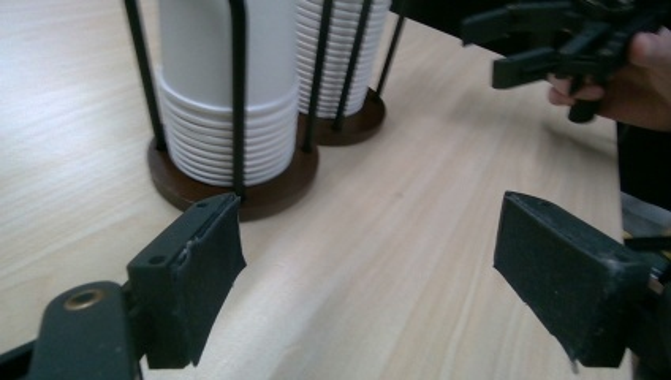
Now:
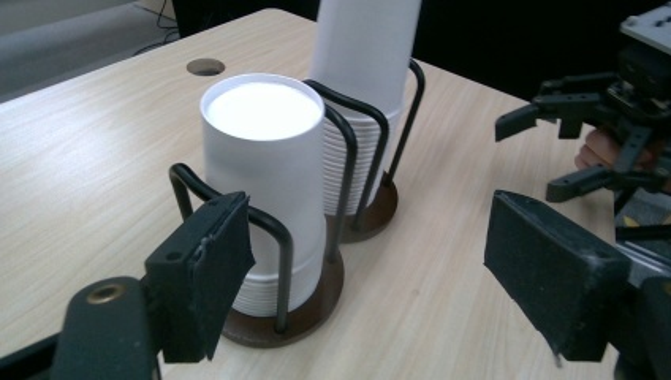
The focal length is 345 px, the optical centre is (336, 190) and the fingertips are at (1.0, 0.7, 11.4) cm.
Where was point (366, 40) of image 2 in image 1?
out of view
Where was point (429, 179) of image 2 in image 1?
[420, 108]
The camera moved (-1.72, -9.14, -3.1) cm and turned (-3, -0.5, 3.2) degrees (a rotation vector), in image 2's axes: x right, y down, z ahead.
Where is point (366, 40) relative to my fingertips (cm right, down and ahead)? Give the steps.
Match in image 1: out of view, so can't triangulate
Estimated depth ~ 19.6 cm
Right of the camera = (x - centre x) * depth / focal length = (366 - 336) * 19.6 / 345 = 1.7 cm
Down from the camera = (y - centre y) * depth / focal length = (40 - 190) * 19.6 / 345 = -8.5 cm
From the fingertips = (right, down, depth) - fingertips = (1.7, -8.5, 19.6) - (1.0, 0.7, 11.4) = (0.7, -9.2, 8.2) cm
If I closed now, would that point be between the fingertips? no
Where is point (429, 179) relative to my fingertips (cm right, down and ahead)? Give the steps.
Match in image 1: (420, 108)
Lens distortion: small
Corrected for the turn = (420, 108) rotated by (3, 0.5, -3.2) degrees = (419, 84)
Shift in y = 84 - 179 = -95 px
Pixels from centre = 84 - 190 = -106 px
Depth = (focal length * move down - pixels from centre * move ahead) / shift = (345 * (-9.14) - (-106) * (-3.1)) / (-95) = (-3153.3 - 328.6) / (-95) = -3481.9 / (-95) = 36.7 cm
Right of the camera ~ 10.0 cm
Down from the camera ~ -1.1 cm
From the fingertips = (right, down, depth) - fingertips = (10.0, -1.1, 36.7) - (1.0, 0.7, 11.4) = (9.0, -1.8, 25.3) cm
If I closed now, would that point be between the fingertips? no
